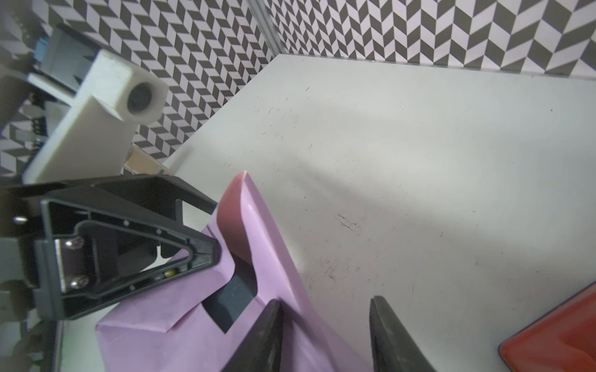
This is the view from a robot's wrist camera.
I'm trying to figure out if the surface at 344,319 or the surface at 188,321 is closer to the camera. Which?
the surface at 188,321
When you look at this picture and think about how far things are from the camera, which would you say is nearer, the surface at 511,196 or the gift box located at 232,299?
the gift box located at 232,299
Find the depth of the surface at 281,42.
about 633 mm
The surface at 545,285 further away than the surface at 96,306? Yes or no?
yes
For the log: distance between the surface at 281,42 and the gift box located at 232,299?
about 718 mm
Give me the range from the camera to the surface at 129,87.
about 125 mm
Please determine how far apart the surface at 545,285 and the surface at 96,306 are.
about 302 mm
